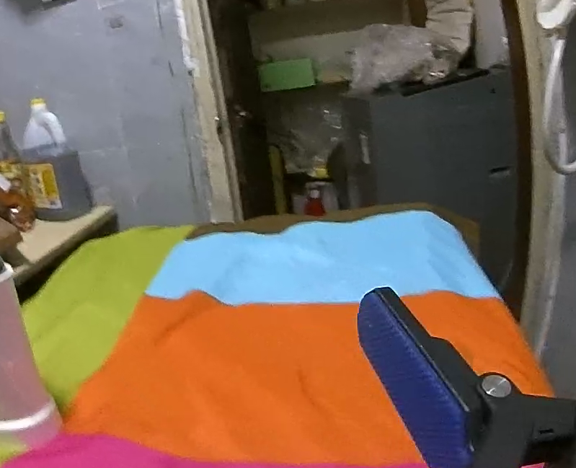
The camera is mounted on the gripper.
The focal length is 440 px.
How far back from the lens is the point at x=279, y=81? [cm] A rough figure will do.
Estimated at 188 cm.
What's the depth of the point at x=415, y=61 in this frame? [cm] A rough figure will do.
I'd estimate 119 cm.
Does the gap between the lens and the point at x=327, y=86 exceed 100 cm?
yes
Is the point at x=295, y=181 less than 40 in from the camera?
no
